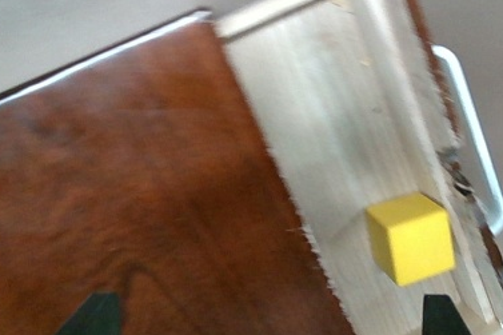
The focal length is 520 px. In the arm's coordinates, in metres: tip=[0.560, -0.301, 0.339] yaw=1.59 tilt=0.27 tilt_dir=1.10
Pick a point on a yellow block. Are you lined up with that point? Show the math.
Yellow block: at (408, 226)
Spot straight below the gripper: (229, 171)
Offset right in the picture ≈ 0.133 m
Offset up in the picture ≈ -0.069 m
Picture right, in the arm's axes = (cos(yaw), sin(yaw)) = (cos(1.59), sin(1.59)) = (-0.019, 1.000)
Picture up, in the arm's axes = (-sin(yaw), cos(yaw)) = (-1.000, -0.019)
Move = offset right × picture right + offset up × picture up = 0.133 × (-0.019, 1.000) + (-0.069) × (-1.000, -0.019) = (0.066, 0.134) m
New position = tip + move = (0.560, -0.301) + (0.066, 0.134) = (0.626, -0.167) m
Distance to move = √(0.066² + 0.134²) = 0.149 m
Lined up (within 0.02 m)? 0.149 ≥ 0.02, so no
